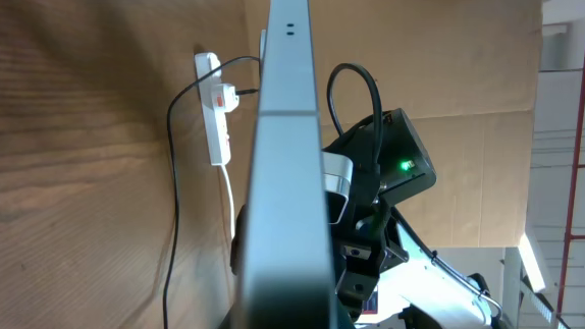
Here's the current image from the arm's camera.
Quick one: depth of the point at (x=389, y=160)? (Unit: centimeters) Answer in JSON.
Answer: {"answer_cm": 25.3}
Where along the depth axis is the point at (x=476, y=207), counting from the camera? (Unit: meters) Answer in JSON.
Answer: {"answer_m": 0.991}
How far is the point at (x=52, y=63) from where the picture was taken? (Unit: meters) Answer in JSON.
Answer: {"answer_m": 0.280}
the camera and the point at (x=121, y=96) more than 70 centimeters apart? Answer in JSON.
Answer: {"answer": false}
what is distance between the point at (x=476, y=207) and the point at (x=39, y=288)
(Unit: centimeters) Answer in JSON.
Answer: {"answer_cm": 105.0}
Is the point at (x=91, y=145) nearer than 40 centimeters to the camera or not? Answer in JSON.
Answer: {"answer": true}
